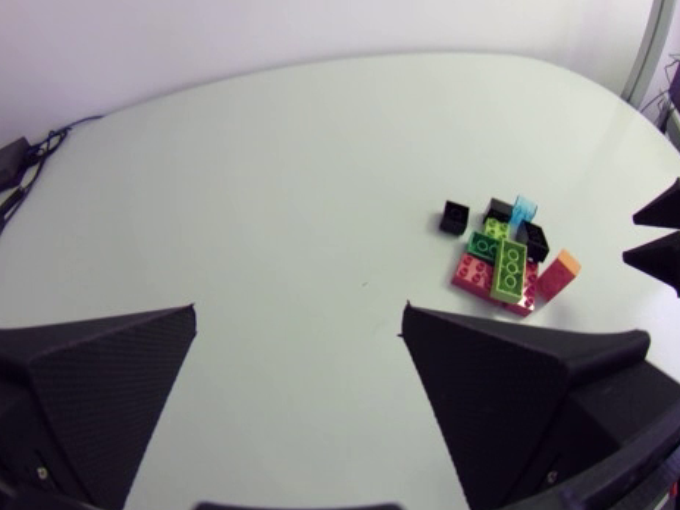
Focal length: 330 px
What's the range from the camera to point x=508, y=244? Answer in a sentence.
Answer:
The estimated depth of point x=508, y=244 from the camera is 34.2 centimetres.
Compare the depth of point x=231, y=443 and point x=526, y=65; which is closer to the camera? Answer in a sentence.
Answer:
In the depth comparison of point x=231, y=443 and point x=526, y=65, the closer one is point x=231, y=443.
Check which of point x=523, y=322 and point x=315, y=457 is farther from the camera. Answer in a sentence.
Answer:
Comparing point x=523, y=322 with point x=315, y=457, the object at greater depth is point x=523, y=322.
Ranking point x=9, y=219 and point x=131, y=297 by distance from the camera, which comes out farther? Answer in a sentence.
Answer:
Of point x=9, y=219 and point x=131, y=297, the one sitting further away is point x=9, y=219.
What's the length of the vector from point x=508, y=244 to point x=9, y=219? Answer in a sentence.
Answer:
From point x=508, y=244 to point x=9, y=219 it is 82.4 centimetres.
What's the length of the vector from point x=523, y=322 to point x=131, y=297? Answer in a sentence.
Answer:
The distance from point x=523, y=322 to point x=131, y=297 is 45.4 centimetres.
